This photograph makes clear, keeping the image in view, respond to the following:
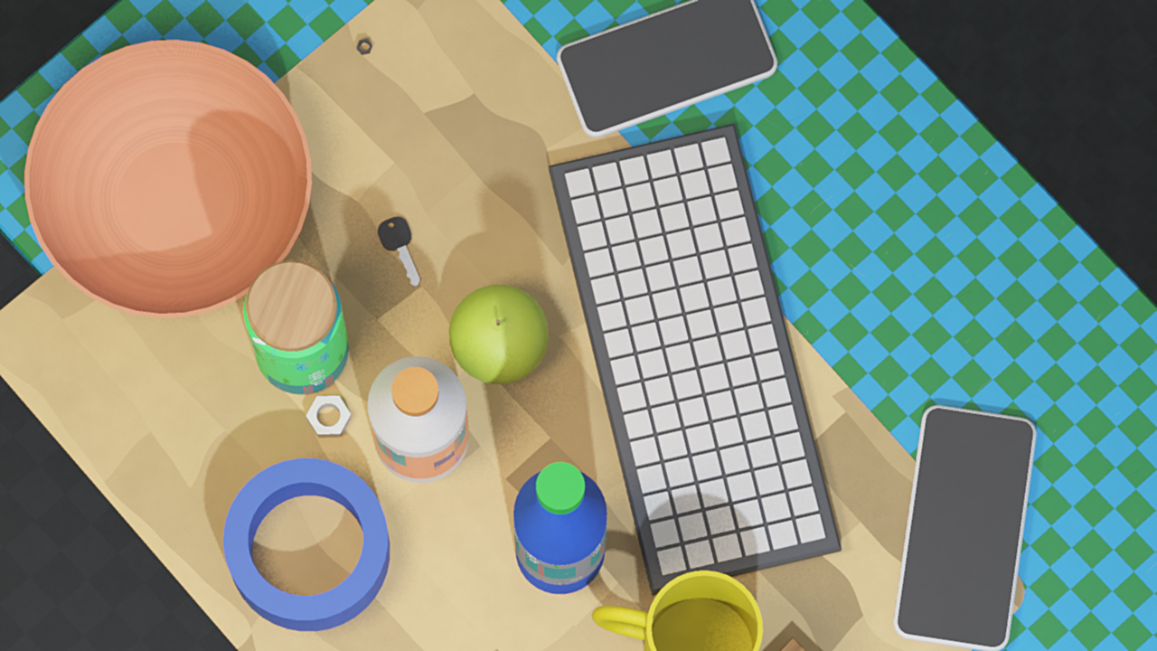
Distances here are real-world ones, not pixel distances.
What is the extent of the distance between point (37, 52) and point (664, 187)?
40.45 inches

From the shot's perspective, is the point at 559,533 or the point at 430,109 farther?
the point at 430,109

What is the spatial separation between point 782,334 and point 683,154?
0.14m

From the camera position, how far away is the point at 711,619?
3.15 meters

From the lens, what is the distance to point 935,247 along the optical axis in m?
3.21

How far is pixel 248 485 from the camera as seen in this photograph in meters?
3.12

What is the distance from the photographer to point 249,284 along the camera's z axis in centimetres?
315.1

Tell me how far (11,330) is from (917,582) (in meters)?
0.63

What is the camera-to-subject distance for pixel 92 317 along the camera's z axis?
319.2 centimetres

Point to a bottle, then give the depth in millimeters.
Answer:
(559,529), 2985 millimeters

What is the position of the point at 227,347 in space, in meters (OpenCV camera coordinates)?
(-0.237, 0.015, 3.188)

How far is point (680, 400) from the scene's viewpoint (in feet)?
10.39

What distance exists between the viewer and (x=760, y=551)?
314.2cm

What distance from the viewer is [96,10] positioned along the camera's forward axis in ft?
13.38

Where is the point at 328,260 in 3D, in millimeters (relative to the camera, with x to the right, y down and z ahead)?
(-169, -44, 3201)

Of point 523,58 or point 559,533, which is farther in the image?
point 523,58

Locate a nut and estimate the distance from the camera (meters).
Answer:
(324, 404), 3.168 meters

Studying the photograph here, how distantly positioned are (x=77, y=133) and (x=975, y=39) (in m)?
1.12
